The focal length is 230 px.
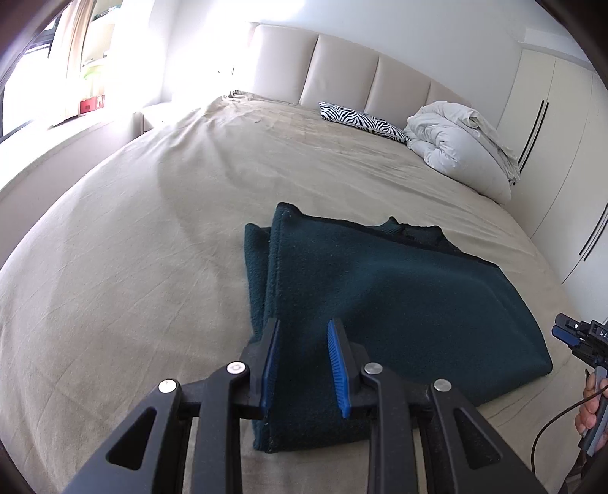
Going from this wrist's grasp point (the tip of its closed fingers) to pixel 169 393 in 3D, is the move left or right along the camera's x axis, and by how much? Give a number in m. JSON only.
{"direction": "left", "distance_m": 0.044}

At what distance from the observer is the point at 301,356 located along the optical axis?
0.16 m

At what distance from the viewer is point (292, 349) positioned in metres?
0.16

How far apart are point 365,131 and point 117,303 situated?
1487mm

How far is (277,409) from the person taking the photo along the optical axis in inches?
5.02

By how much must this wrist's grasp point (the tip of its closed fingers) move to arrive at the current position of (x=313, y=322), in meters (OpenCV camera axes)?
(0.007, 0.013, 0.050)

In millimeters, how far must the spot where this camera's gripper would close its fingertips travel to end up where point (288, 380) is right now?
48

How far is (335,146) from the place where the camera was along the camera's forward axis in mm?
736

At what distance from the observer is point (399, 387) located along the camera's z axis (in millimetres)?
65

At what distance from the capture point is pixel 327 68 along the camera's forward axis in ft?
3.83

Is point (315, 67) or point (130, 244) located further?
point (315, 67)

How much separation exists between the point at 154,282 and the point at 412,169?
3.087ft

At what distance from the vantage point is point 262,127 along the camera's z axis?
0.64 metres

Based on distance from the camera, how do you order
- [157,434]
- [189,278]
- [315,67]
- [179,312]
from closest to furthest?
[157,434] < [179,312] < [189,278] < [315,67]

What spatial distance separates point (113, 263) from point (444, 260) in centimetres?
44.1

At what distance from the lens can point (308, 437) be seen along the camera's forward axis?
0.387 feet

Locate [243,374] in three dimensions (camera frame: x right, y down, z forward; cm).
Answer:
(-2.1, 3.9, 7.2)

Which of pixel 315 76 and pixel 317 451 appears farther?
pixel 315 76

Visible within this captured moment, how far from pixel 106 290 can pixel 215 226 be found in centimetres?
13.9

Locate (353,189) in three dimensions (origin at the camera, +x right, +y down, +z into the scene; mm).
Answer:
(97, -145, 437)

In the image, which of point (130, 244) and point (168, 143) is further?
point (168, 143)

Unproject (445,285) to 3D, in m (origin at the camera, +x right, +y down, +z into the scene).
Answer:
(0.185, 0.031, 0.266)

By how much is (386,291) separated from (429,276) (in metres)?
0.09

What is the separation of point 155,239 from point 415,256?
33.1cm

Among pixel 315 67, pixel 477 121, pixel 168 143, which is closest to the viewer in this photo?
pixel 168 143

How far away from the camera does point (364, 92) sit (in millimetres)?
1290

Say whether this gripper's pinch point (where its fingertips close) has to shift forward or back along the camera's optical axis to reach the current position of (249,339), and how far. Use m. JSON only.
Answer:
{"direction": "forward", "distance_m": 0.033}
